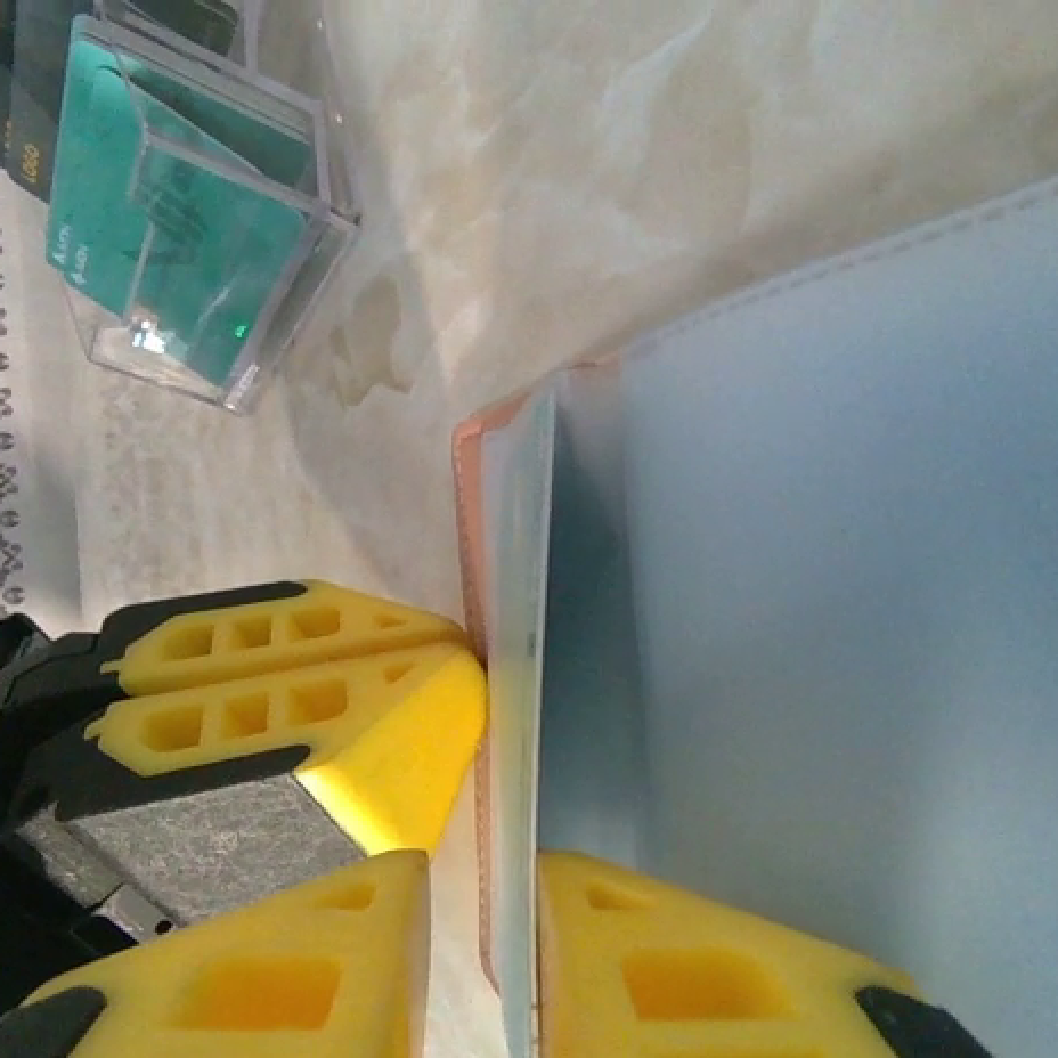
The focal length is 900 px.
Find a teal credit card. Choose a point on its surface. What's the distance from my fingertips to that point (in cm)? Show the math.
Where the fingertips would meet: pixel (483, 895), depth ≈ 9.3 cm
Teal credit card: pixel (181, 249), depth ≈ 23.5 cm
Ahead = object depth - fingertip depth = 23.5 - 9.3 = 14.2 cm
Right of the fingertips ≈ -7.8 cm
Down from the fingertips ≈ -11.6 cm
Straight-line distance = sqrt(ahead^2 + right^2 + down^2) = sqrt(14.2^2 + (-7.8)^2 + (-11.6)^2) = 19.9 cm
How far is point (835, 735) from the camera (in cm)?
9.9
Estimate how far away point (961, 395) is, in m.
0.09
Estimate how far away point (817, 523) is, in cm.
10.1
